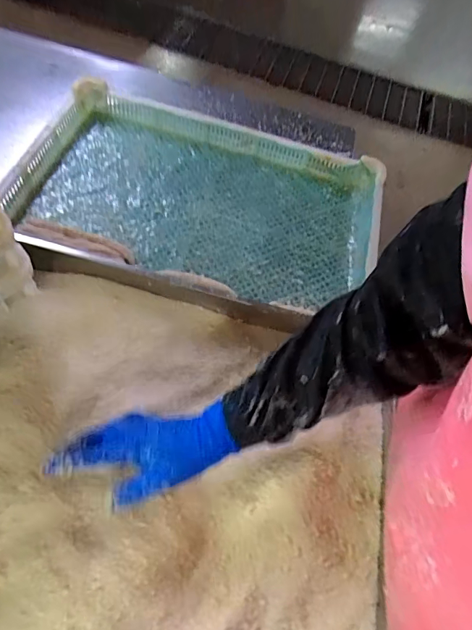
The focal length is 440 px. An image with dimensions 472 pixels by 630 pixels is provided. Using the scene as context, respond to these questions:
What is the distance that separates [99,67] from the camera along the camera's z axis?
1.027 metres

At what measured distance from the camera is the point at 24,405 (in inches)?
20.45

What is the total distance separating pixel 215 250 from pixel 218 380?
0.748ft

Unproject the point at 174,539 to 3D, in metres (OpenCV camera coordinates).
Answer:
(-0.067, 0.241, 0.485)

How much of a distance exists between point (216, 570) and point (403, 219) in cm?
249.9

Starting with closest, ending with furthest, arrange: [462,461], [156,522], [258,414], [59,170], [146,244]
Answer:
[462,461]
[258,414]
[156,522]
[146,244]
[59,170]

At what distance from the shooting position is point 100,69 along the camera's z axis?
1.032m

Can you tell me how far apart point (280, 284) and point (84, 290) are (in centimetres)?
29.4

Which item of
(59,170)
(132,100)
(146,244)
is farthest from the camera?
(132,100)

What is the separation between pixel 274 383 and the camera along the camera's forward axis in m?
0.430

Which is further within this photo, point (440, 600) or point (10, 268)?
point (10, 268)

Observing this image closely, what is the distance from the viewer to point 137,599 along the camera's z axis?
44.4 centimetres

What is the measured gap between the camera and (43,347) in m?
0.570

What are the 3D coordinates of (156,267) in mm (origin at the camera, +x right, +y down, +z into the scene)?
(-121, -73, 673)

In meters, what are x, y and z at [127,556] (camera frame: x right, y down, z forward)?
(-0.111, 0.245, 0.460)

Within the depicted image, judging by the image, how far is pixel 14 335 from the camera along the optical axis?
57.8 centimetres

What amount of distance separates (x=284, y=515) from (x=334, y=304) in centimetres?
23.3

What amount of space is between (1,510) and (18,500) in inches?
0.71

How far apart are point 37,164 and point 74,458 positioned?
0.528 meters

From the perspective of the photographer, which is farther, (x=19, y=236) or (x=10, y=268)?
(x=19, y=236)

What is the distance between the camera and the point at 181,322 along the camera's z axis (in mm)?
609

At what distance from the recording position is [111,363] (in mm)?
580

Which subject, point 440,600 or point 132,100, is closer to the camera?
point 440,600
